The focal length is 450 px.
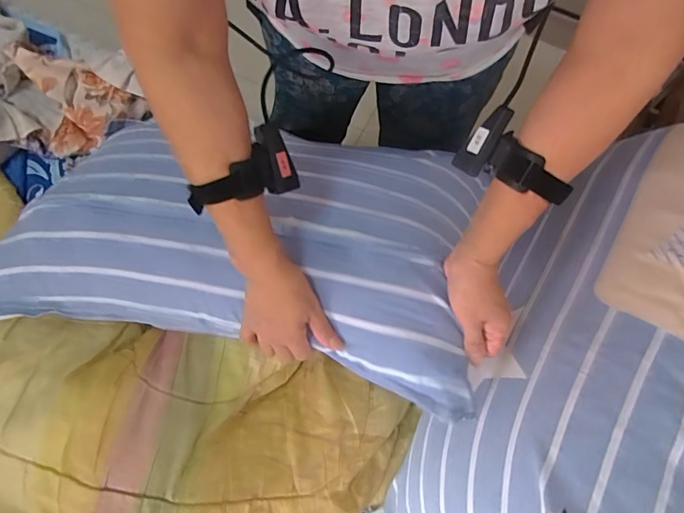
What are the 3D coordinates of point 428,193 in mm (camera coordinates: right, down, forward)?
(116, -86, 607)

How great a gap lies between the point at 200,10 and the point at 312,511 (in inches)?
23.98

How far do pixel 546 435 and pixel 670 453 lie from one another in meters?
0.10

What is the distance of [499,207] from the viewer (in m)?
0.42

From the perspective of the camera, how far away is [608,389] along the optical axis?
0.43m

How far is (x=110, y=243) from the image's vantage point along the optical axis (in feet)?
1.81

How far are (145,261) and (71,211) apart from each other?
0.468 feet

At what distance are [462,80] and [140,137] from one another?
1.689 feet

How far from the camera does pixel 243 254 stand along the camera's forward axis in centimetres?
44.9

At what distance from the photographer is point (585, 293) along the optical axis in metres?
0.49

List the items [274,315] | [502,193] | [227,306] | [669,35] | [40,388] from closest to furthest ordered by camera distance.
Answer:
[669,35] → [502,193] → [274,315] → [227,306] → [40,388]

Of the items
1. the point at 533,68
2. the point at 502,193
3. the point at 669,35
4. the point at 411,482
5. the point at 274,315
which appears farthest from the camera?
the point at 533,68

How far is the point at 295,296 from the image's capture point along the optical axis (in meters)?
0.47

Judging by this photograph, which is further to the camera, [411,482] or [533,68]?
[533,68]

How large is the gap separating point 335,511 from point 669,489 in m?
0.41

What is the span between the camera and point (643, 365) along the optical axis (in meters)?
0.42

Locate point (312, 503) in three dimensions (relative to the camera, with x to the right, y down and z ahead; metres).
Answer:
(-0.041, 0.340, 0.623)

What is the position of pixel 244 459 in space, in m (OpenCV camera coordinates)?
(-0.138, 0.287, 0.643)

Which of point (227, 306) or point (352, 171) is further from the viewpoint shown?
point (352, 171)

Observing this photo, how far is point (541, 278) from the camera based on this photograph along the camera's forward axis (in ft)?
1.80

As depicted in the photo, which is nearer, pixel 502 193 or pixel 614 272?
pixel 502 193

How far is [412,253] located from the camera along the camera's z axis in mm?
497

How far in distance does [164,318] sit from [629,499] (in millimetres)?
534
